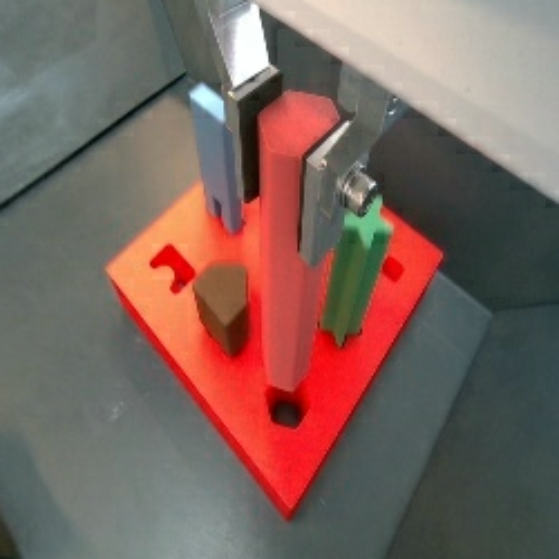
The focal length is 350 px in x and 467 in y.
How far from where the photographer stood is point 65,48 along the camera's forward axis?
0.45m

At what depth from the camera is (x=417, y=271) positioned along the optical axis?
33.1 cm

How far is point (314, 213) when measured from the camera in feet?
0.43

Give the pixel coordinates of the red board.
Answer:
(179, 247)

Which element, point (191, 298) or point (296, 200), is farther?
point (191, 298)

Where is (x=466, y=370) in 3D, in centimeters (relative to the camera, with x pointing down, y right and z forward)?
(6.7, 18.3, 34.5)

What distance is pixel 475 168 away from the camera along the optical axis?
0.33 meters

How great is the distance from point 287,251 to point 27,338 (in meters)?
0.32

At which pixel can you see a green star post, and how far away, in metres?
(349,273), 0.239 metres

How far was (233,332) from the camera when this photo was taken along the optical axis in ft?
0.84

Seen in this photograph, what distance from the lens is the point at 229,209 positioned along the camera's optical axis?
32.3cm

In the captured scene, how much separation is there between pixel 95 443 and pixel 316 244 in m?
0.27

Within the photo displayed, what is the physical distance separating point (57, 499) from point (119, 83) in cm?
40.5

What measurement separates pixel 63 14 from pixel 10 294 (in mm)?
287

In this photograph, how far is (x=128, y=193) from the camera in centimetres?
43.1

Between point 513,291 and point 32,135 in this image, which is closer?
point 513,291

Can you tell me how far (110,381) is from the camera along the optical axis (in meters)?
0.33

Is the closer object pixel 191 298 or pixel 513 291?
pixel 191 298

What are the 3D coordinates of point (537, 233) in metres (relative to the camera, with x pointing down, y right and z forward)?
(-0.031, 0.233, 0.317)
